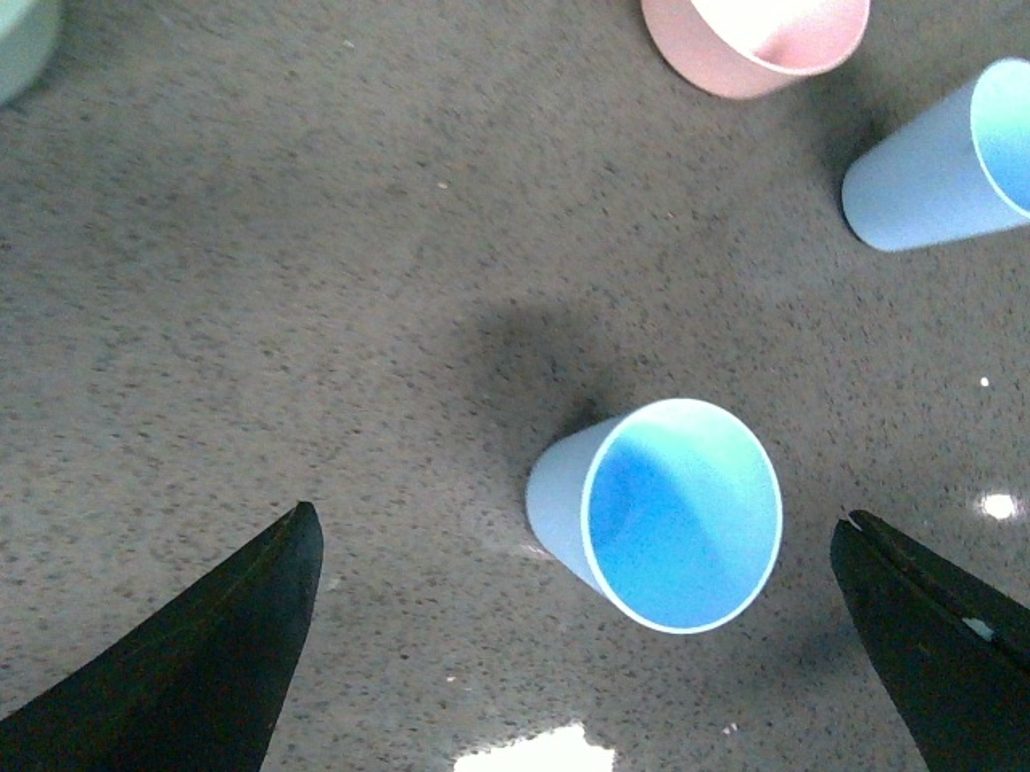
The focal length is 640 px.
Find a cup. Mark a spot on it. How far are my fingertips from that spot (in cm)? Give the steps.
Where the fingertips would meet: pixel (570, 530), depth: about 10.2 cm
Cup: pixel (655, 502), depth: about 26.6 cm
Forward = object depth - fingertip depth = 26.6 - 10.2 = 16.4 cm
Right of the fingertips: about 5.0 cm
Down from the fingertips: about 2.3 cm
Distance = sqrt(forward^2 + right^2 + down^2) = sqrt(16.4^2 + 5.0^2 + 2.3^2) = 17.3 cm
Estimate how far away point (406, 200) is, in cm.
27.7
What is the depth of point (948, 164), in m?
0.287
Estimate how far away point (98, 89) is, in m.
0.243
